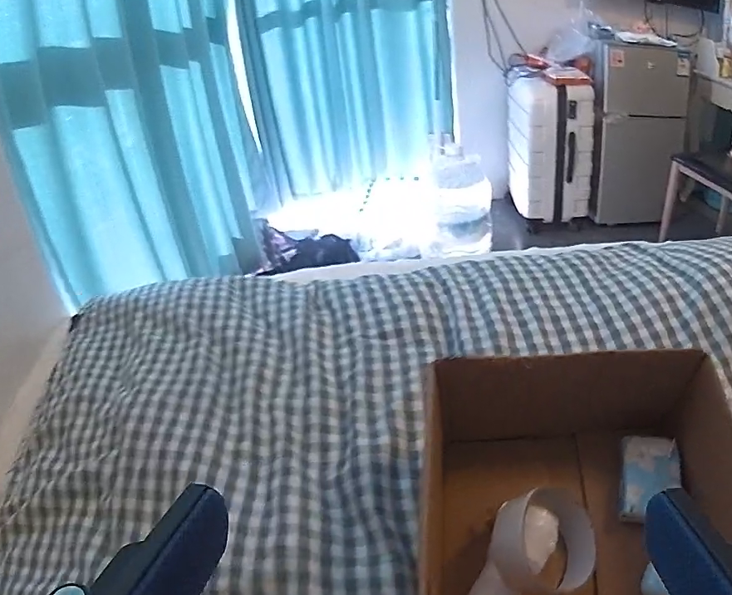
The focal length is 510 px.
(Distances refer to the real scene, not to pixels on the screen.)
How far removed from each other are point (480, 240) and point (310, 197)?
3.198 ft

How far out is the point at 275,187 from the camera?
2.396 meters

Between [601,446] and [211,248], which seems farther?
[211,248]

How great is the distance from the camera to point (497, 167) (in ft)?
7.597

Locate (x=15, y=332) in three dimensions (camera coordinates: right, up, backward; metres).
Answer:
(-0.544, -0.038, -0.651)

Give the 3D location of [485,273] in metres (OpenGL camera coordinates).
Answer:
(0.145, 0.030, -0.612)

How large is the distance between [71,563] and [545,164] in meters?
1.945

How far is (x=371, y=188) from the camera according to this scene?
216.1 cm

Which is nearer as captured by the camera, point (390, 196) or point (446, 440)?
point (446, 440)

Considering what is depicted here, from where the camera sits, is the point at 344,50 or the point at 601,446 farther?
the point at 344,50

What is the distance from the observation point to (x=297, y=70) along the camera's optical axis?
7.054 ft

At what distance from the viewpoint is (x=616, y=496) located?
1.156ft

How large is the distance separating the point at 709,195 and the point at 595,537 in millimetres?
2389

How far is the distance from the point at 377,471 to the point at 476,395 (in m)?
0.109

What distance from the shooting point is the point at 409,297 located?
0.599 meters

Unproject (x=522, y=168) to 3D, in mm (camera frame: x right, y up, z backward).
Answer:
(619, 535, -1964)

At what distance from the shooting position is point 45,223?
0.801m

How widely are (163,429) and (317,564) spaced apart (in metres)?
0.210

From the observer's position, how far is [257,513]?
391mm

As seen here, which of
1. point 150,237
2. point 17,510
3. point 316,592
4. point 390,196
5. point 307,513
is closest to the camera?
point 316,592

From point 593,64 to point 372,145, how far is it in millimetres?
1075

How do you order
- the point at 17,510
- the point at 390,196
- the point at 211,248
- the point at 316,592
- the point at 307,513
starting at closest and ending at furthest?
the point at 316,592, the point at 307,513, the point at 17,510, the point at 211,248, the point at 390,196

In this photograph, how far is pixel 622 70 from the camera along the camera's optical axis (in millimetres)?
1650
